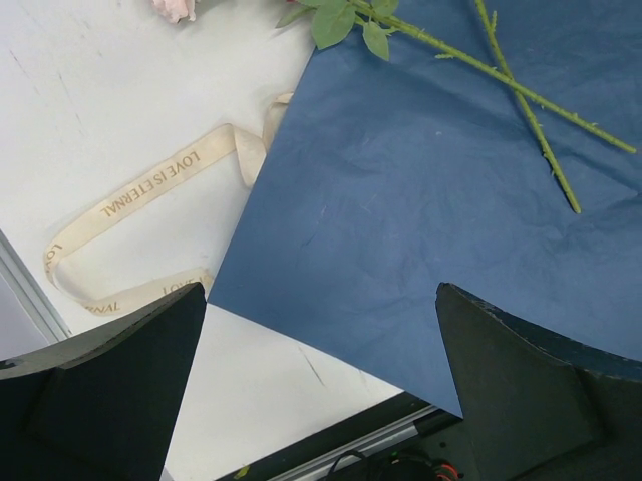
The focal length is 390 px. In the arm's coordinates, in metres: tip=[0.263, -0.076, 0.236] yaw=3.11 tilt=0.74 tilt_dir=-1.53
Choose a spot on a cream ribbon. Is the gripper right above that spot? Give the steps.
Cream ribbon: at (226, 139)
Spot straight below the gripper: (335, 242)
Gap right in the picture ~ -0.099 m
Gap up in the picture ~ 0.095 m
Picture right, in the arm's axes = (cos(yaw), sin(yaw)) = (cos(3.11), sin(3.11)) = (-1.000, 0.032)
Picture up, in the arm's axes = (-sin(yaw), cos(yaw)) = (-0.032, -1.000)
Move = gap right * picture right + gap up * picture up = -0.099 * (-1.000, 0.032) + 0.095 * (-0.032, -1.000) = (0.096, -0.098) m
Goal = tip + move = (0.263, -0.076) + (0.096, -0.098) = (0.359, -0.174) m
Length of the move = sqrt(0.096**2 + (-0.098)**2) = 0.137 m
Lined up (within 0.02 m)? 0.137 >= 0.02, so no
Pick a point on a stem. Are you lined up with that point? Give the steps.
Stem: at (549, 155)
Spot straight below the gripper: (335, 242)
Gap right in the picture ~ 0.185 m
Gap up in the picture ~ 0.079 m
Picture right, in the arm's axes = (cos(yaw), sin(yaw)) = (cos(3.11), sin(3.11)) = (-1.000, 0.032)
Picture up, in the arm's axes = (-sin(yaw), cos(yaw)) = (-0.032, -1.000)
Move = gap right * picture right + gap up * picture up = 0.185 * (-1.000, 0.032) + 0.079 * (-0.032, -1.000) = (-0.188, -0.073) m
Goal = tip + move = (0.263, -0.076) + (-0.188, -0.073) = (0.075, -0.149) m
Length of the move = sqrt((-0.188)**2 + (-0.073)**2) = 0.202 m
Lined up (within 0.02 m)? 0.202 >= 0.02, so no
